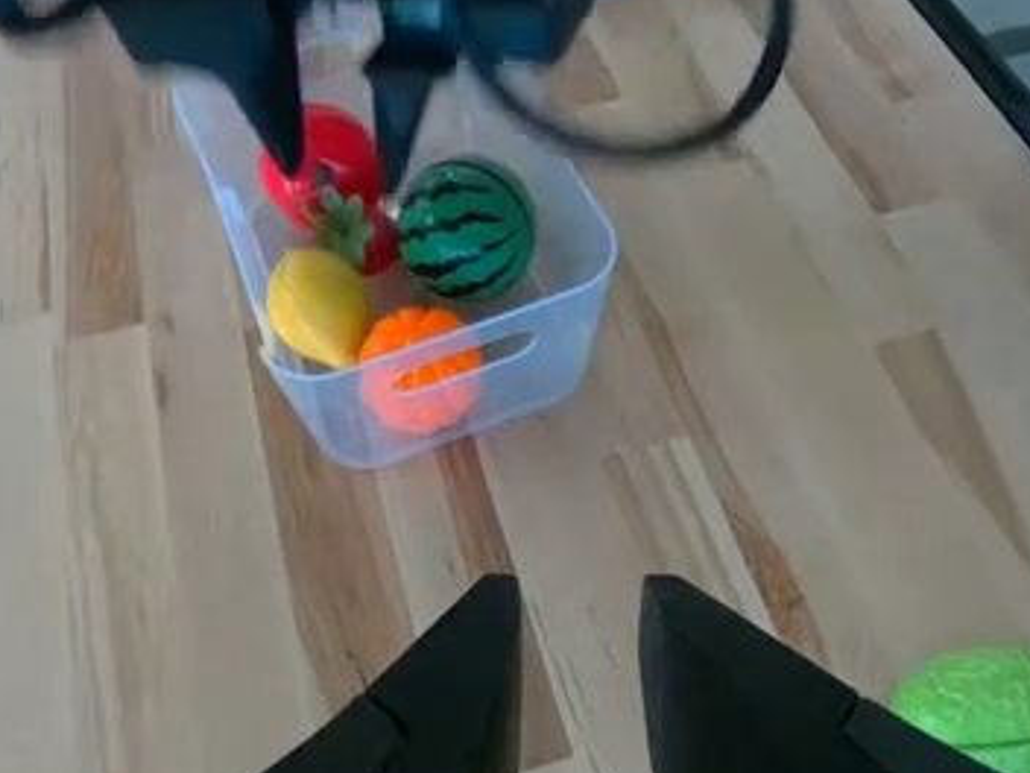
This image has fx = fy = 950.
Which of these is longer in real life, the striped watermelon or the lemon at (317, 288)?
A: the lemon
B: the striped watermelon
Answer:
B
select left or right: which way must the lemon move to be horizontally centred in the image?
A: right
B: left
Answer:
A
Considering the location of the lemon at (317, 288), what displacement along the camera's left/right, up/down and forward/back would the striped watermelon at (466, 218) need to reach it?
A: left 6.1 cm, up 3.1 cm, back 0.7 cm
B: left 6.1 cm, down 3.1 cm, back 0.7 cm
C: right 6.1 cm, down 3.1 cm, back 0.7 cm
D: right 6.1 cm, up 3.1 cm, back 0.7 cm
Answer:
B
